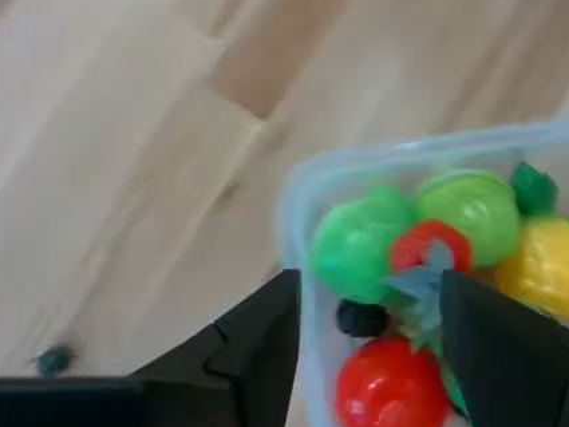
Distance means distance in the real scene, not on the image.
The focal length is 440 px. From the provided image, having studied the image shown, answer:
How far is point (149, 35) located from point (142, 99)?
33mm

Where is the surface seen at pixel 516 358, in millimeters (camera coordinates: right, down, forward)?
(38, 24, 67)

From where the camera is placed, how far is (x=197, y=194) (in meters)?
0.238

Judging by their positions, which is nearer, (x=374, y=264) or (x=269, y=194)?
(x=374, y=264)

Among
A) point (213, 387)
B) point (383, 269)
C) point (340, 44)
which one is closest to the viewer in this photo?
point (213, 387)

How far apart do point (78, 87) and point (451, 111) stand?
0.198 m

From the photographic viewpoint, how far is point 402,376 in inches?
7.58

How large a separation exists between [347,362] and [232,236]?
0.090m

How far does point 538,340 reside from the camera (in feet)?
0.211

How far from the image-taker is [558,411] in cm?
5.6

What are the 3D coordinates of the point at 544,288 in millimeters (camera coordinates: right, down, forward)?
(123, 36, 191)

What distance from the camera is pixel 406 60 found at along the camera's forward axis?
0.761 ft

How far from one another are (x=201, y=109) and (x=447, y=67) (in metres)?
0.136

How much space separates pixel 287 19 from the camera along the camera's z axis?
23.2cm

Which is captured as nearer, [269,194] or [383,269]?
[383,269]

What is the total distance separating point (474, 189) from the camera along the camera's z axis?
187mm

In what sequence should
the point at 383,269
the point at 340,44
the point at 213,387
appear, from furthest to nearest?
1. the point at 340,44
2. the point at 383,269
3. the point at 213,387

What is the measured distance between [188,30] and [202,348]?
206mm

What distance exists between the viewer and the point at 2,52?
0.236 meters

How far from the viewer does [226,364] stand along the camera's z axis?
6.2cm

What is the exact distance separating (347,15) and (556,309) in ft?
0.609

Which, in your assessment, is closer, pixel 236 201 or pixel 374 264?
pixel 374 264

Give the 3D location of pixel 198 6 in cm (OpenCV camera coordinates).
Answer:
(-4.4, -10.8, 23.3)
